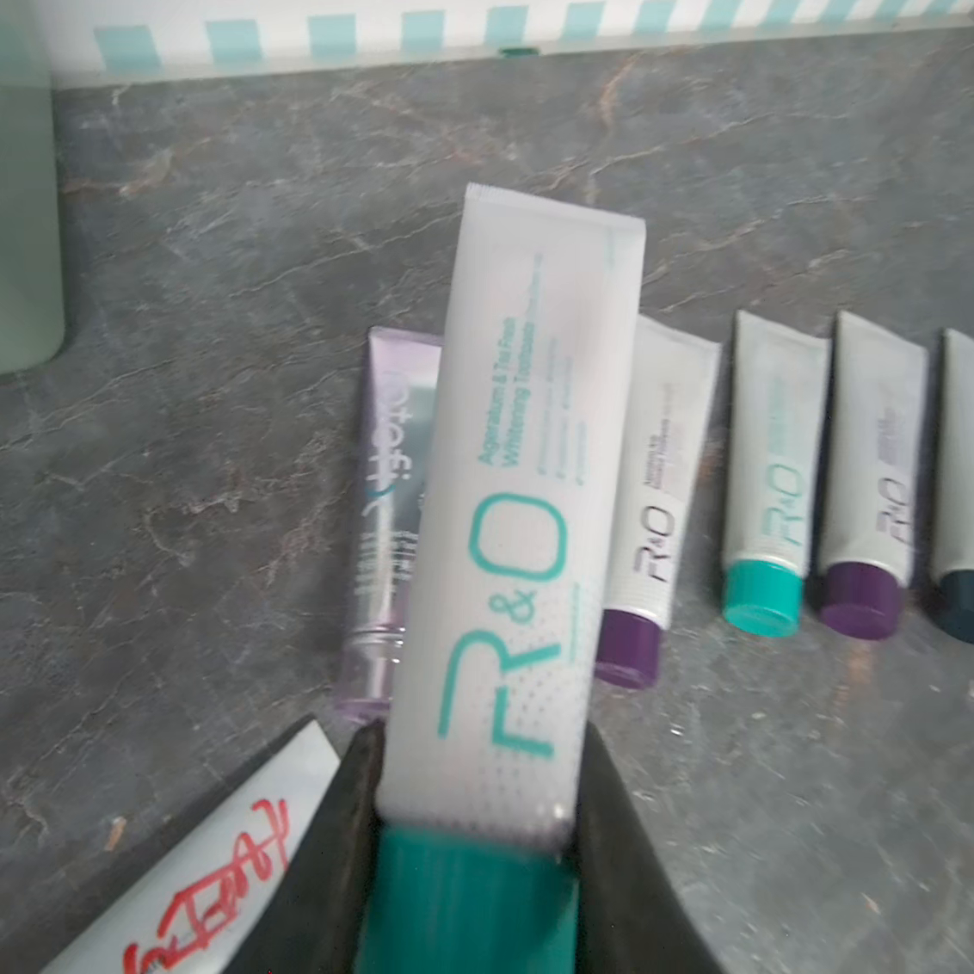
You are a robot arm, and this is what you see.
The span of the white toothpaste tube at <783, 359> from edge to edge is 1.4 inches.
